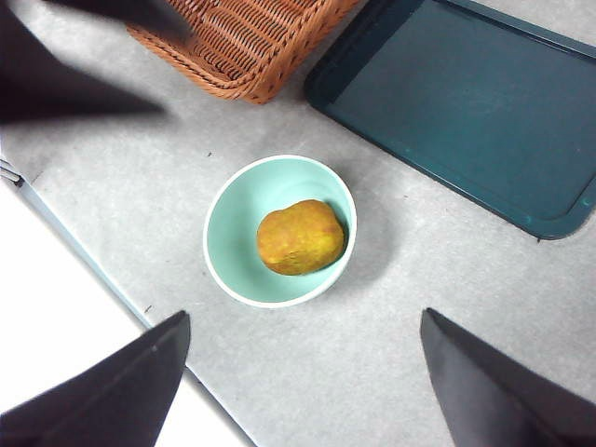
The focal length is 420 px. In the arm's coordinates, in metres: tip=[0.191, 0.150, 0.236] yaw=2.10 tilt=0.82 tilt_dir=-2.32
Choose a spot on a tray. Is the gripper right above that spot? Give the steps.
Tray: at (467, 101)
Spot straight below the gripper: (389, 372)
Error right in the image ≈ 0.082 m
Error up in the image ≈ 0.217 m
Image right, in the arm's axes = (cos(yaw), sin(yaw)) = (cos(2.10), sin(2.10)) = (-0.505, 0.863)
Image up, in the arm's axes = (-sin(yaw), cos(yaw)) = (-0.863, -0.505)
Move = error right * image right + error up * image up = 0.082 * (-0.505, 0.863) + 0.217 * (-0.863, -0.505) = (-0.229, -0.039) m
New position = tip + move = (0.191, 0.150) + (-0.229, -0.039) = (-0.038, 0.111) m
Distance to move = sqrt((-0.229)^2 + (-0.039)^2) = 0.232 m
Lined up (within 0.02 m)? 0.232 >= 0.02, so no
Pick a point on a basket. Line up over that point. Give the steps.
Basket: at (241, 37)
Spot straight below the gripper: (389, 372)
Error right in the image ≈ -0.130 m
Error up in the image ≈ 0.337 m
Image right, in the arm's axes = (cos(yaw), sin(yaw)) = (cos(2.10), sin(2.10)) = (-0.505, 0.863)
Image up, in the arm's axes = (-sin(yaw), cos(yaw)) = (-0.863, -0.505)
Move = error right * image right + error up * image up = -0.130 * (-0.505, 0.863) + 0.337 * (-0.863, -0.505) = (-0.225, -0.282) m
New position = tip + move = (0.191, 0.150) + (-0.225, -0.282) = (-0.034, -0.132) m
Distance to move = sqrt((-0.225)^2 + (-0.282)^2) = 0.361 m
Lined up to begin with (within 0.02 m)? 0.361 >= 0.02, so no
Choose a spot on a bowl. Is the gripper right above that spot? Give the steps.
Bowl: at (234, 234)
Spot straight below the gripper: (389, 372)
Error right in the image ≈ -0.118 m
Error up in the image ≈ 0.109 m
Image right, in the arm's axes = (cos(yaw), sin(yaw)) = (cos(2.10), sin(2.10)) = (-0.505, 0.863)
Image up, in the arm's axes = (-sin(yaw), cos(yaw)) = (-0.863, -0.505)
Move = error right * image right + error up * image up = -0.118 * (-0.505, 0.863) + 0.109 * (-0.863, -0.505) = (-0.034, -0.157) m
New position = tip + move = (0.191, 0.150) + (-0.034, -0.157) = (0.157, -0.007) m
Distance to move = sqrt((-0.034)^2 + (-0.157)^2) = 0.161 m
Lined up (within 0.02 m)? 0.161 >= 0.02, so no
